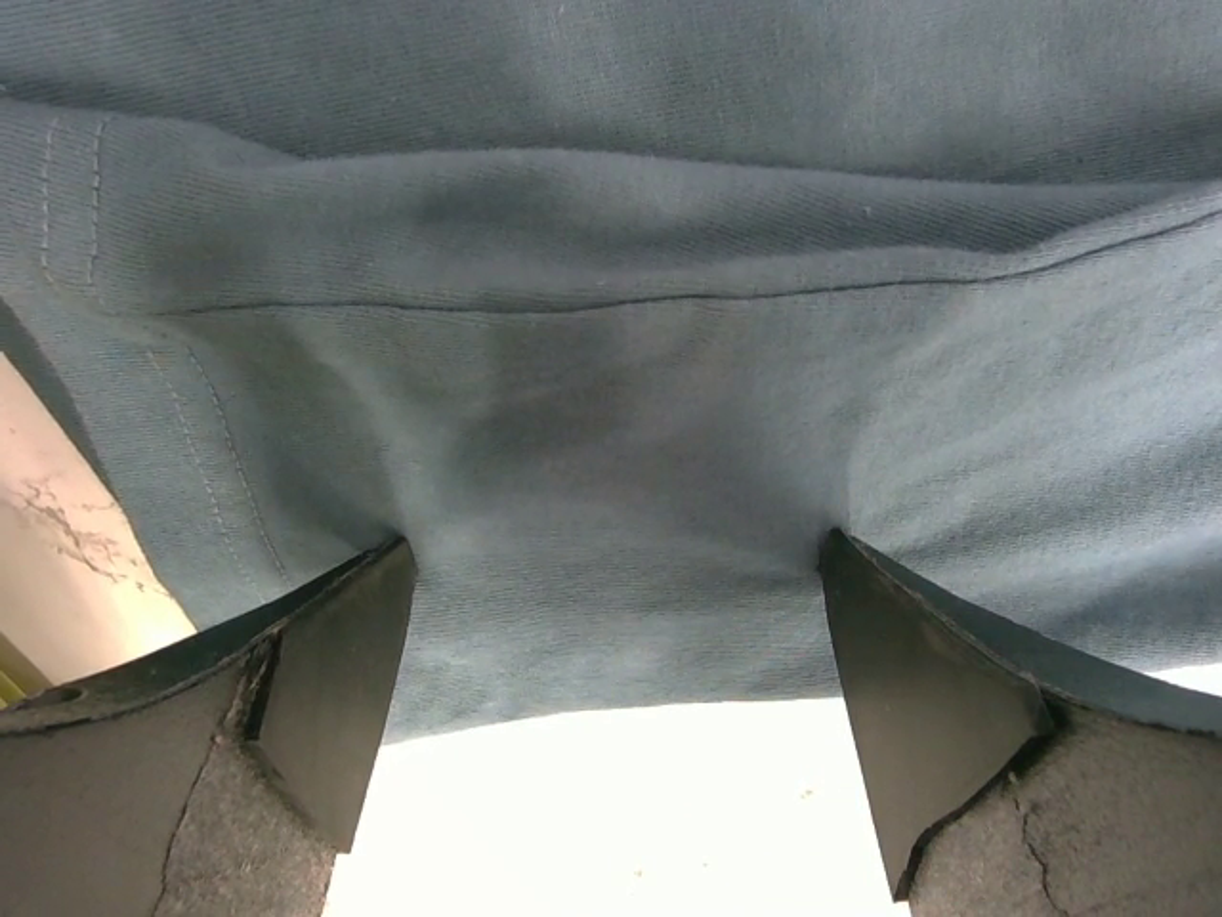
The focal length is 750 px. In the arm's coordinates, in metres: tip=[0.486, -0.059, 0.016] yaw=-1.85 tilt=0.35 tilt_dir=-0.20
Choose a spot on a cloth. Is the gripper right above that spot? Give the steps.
Cloth: pixel (600, 297)
Where the gripper would land: (613, 555)
Offset right in the picture: about -0.001 m
Offset up in the picture: about 0.054 m
Picture right, in the arm's axes = (cos(yaw), sin(yaw)) = (cos(-1.85), sin(-1.85)) = (-0.276, -0.961)
Picture up, in the arm's axes = (-sin(yaw), cos(yaw)) = (0.961, -0.276)
Move = offset right * picture right + offset up * picture up = -0.001 * (-0.276, -0.961) + 0.054 * (0.961, -0.276) = (0.052, -0.014) m
Target = tip + move = (0.486, -0.059) + (0.052, -0.014) = (0.538, -0.073) m
Length of the move = sqrt(0.052^2 + (-0.014)^2) = 0.054 m
Lined up (within 0.02 m)? 0.054 >= 0.02, so no
